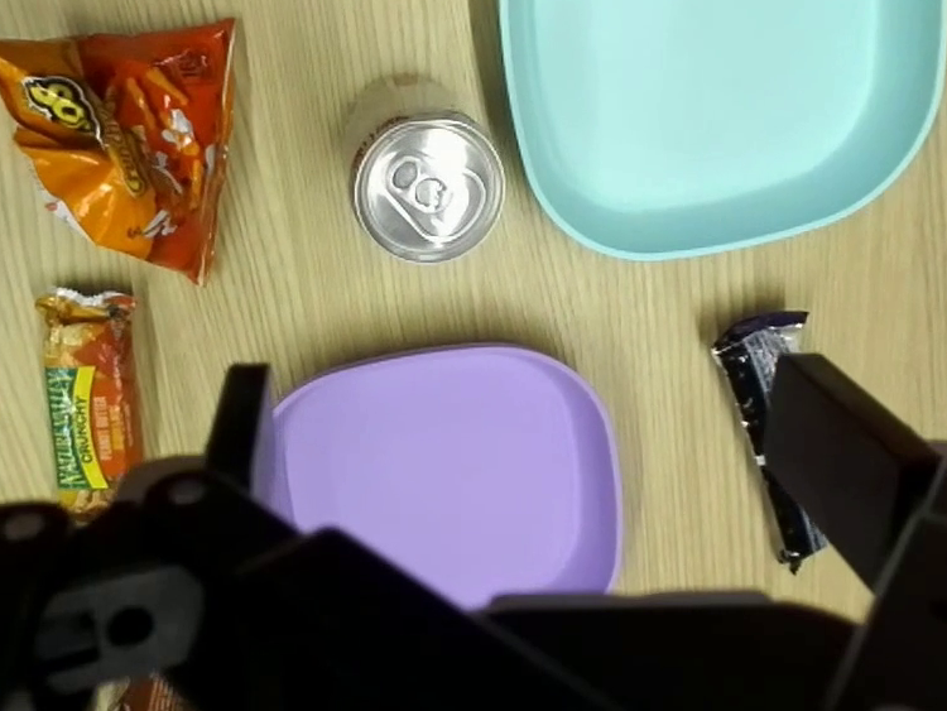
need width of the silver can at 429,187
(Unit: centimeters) ~5.4cm
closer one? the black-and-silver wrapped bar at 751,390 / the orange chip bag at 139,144 the orange chip bag
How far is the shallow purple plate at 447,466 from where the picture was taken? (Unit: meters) ~0.486m
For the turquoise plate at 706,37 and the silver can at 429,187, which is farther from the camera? the turquoise plate
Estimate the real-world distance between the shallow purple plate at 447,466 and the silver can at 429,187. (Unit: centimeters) ~20.5cm
